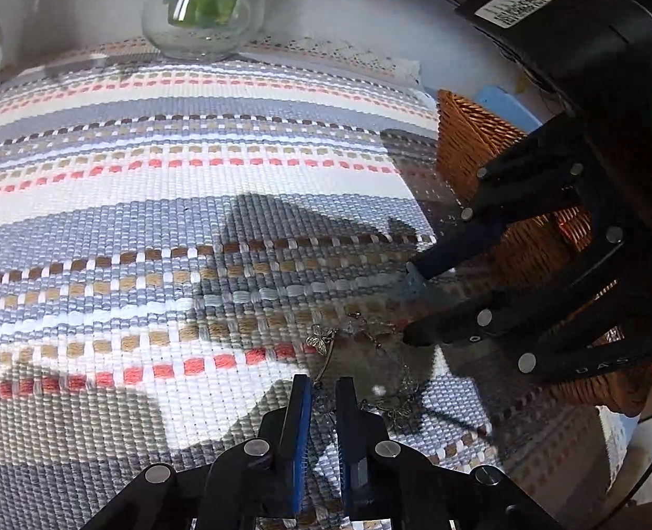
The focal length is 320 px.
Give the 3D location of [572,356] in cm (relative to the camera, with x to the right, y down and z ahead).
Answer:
(8.0, 2.7, 7.9)

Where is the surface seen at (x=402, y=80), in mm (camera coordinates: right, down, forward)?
(114, -284, 425)

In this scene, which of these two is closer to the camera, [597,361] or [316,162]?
[597,361]

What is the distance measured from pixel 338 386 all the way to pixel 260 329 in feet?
0.145

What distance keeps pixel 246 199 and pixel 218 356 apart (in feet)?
0.301

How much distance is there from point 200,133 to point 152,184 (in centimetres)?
6.1

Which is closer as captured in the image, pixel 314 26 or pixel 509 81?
pixel 314 26

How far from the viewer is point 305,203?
192 millimetres

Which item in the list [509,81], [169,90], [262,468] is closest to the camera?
[262,468]

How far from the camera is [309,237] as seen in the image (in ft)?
0.577

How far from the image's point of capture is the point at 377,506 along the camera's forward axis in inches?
2.31

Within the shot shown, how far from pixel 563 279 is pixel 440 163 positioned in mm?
204

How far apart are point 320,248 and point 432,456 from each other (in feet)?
0.397

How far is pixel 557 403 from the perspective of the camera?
17.2 centimetres

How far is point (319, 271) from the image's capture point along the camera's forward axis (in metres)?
0.165

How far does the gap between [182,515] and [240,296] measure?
97mm

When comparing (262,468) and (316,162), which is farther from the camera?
(316,162)

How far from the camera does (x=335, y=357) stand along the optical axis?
0.139 meters

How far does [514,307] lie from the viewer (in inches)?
4.24

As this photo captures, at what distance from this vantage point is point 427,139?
0.319 m

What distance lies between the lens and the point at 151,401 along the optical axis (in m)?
0.101

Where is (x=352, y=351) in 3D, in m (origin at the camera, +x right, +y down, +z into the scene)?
(0.012, 0.040, 0.144)

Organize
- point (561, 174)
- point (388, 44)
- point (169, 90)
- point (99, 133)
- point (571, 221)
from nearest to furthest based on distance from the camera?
point (561, 174) → point (99, 133) → point (169, 90) → point (571, 221) → point (388, 44)
